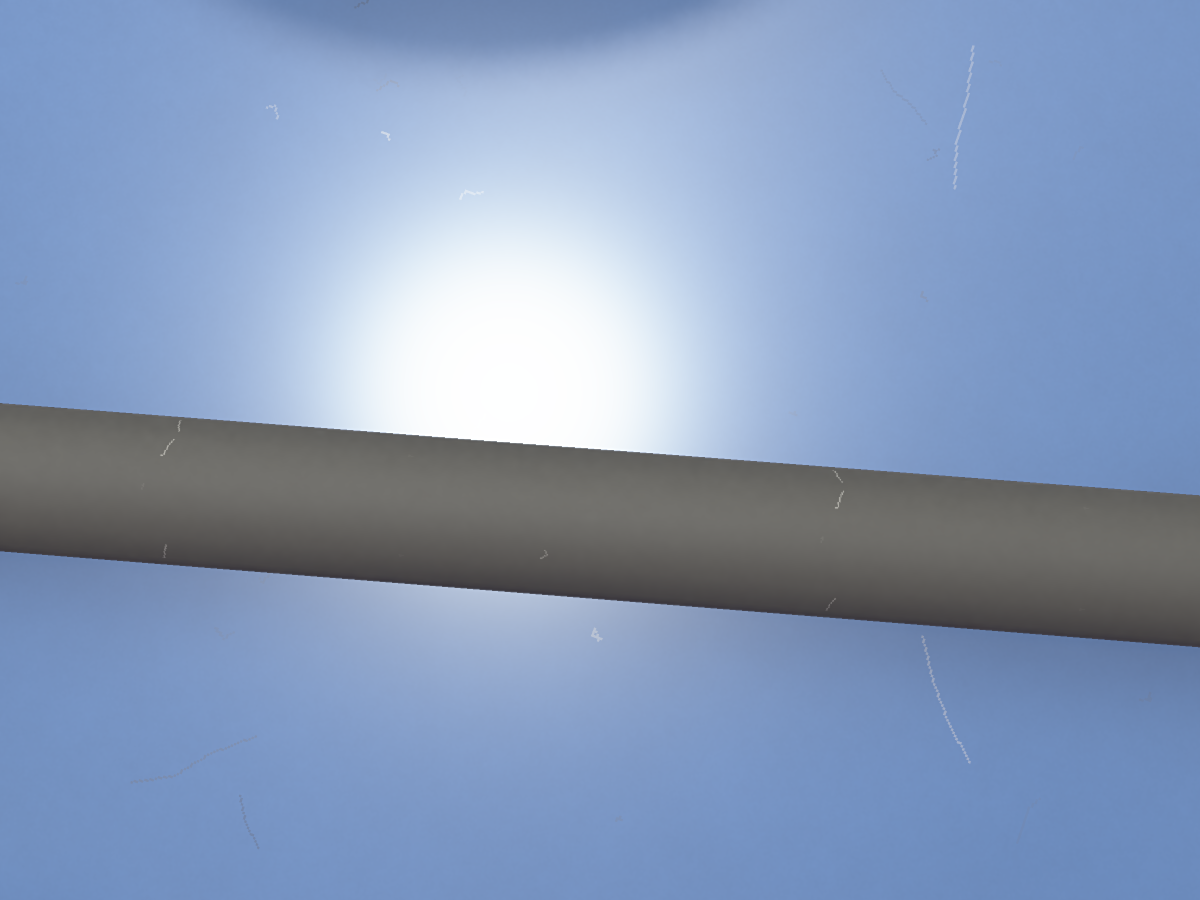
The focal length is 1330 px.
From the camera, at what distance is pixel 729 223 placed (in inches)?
9.48

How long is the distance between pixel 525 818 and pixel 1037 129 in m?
0.15

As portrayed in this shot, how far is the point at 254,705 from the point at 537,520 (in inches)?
2.57

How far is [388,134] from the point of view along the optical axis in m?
0.24

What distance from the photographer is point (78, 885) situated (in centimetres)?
23.2

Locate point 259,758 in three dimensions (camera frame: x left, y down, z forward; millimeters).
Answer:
(60, 54, 233)

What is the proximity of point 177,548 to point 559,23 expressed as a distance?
0.12m

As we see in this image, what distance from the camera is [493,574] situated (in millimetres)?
215

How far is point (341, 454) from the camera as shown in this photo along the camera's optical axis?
215mm

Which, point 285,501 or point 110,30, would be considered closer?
point 285,501

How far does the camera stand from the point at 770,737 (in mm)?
232

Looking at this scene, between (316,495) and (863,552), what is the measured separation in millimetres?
87

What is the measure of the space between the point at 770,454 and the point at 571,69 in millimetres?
79

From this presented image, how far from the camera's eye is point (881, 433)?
0.776ft

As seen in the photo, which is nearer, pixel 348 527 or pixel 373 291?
pixel 348 527

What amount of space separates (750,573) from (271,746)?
0.296 ft

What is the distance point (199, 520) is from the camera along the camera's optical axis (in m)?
0.21

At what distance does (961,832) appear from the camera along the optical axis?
0.753ft

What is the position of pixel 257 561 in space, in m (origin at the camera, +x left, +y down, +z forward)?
(0.056, 0.018, 0.217)

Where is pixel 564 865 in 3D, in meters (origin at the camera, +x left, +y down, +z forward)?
(0.006, 0.072, 0.230)

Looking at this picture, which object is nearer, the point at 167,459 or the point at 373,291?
the point at 167,459
